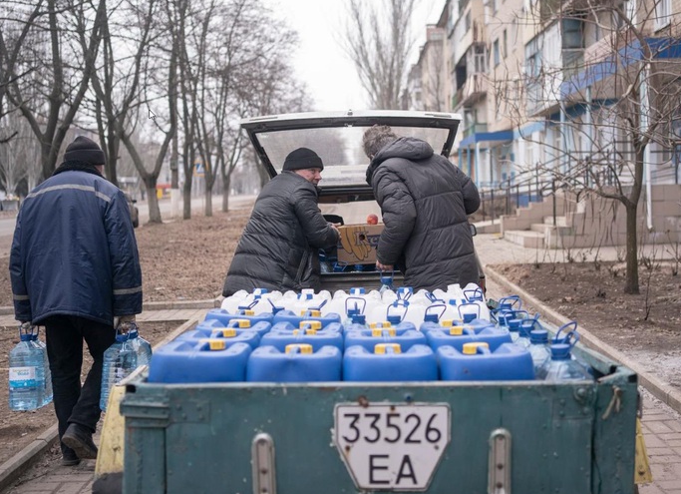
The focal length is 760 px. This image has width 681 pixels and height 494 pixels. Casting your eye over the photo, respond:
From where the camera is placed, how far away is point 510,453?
2.53 m

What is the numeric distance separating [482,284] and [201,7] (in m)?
20.7

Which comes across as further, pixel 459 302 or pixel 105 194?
pixel 105 194

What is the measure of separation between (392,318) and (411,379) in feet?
2.42

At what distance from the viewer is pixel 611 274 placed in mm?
11428

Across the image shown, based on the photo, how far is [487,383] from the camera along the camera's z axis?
8.30 ft

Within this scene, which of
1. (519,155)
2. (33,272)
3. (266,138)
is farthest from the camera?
(519,155)

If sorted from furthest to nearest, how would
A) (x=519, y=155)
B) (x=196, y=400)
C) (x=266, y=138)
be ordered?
(x=519, y=155) > (x=266, y=138) > (x=196, y=400)

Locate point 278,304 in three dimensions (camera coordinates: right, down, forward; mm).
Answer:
(-325, 304, 4018)

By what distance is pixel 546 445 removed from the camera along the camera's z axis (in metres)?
2.55

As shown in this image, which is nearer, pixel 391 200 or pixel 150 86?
pixel 391 200

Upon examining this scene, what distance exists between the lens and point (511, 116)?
9.53 metres

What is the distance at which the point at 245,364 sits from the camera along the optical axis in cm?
273

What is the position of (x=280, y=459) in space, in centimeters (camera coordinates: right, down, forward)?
(-20, 71, 256)

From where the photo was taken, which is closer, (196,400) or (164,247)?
(196,400)

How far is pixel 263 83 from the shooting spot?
2733 centimetres

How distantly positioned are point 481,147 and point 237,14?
18530 millimetres

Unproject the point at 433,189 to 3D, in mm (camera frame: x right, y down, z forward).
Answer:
(611, -381, 5025)

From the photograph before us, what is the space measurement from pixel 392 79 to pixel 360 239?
32287 mm

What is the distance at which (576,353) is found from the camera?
123 inches

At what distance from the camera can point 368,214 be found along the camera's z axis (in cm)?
787

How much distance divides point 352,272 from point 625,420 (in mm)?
3970

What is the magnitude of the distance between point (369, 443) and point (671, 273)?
33.0 ft
